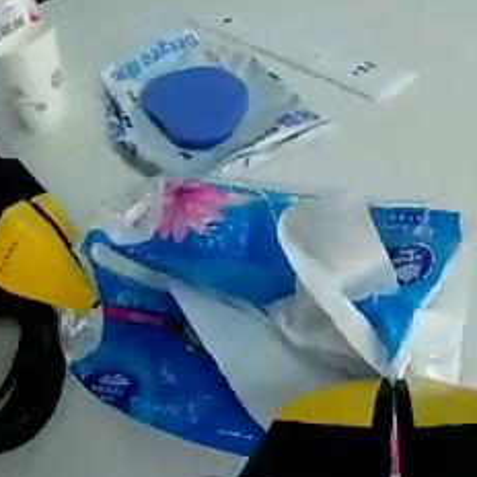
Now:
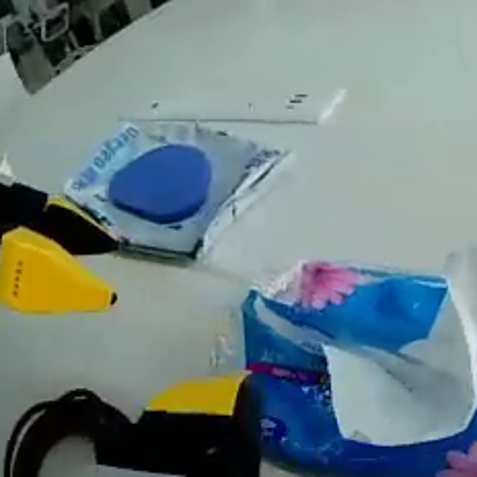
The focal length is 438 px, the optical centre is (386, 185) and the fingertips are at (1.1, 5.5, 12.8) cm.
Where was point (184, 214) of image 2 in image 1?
[200, 145]
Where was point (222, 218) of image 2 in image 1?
[232, 166]
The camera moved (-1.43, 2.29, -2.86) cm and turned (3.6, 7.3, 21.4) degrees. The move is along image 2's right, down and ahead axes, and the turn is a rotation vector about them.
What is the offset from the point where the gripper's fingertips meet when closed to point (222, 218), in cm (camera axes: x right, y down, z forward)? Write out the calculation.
In image 1: (232, 166)
Lens distortion: small
Corrected for the turn = (232, 166) rotated by (-3.6, -7.3, -21.4) degrees = (176, 264)
Disparity in x = 176 − 222 = -46 px
Pixels from centre = 176 − 386 = -210 px
Depth = (focal length × move right − pixels from centre × move ahead) / disparity = (438 × (-1.43) − (-210) × (-2.86)) / (-46) = (-626.34 − 600.6) / (-46) = -1226.94 / (-46) = 26.7 cm
Right of the camera ≈ -10.5 cm
Down from the camera ≈ 2.1 cm
Offset = (right, down, depth) − fingertips = (-10.5, 2.1, 26.7) − (1.1, 5.5, 12.8) = (-11.6, -3.4, 13.9) cm
Between the fingers? no
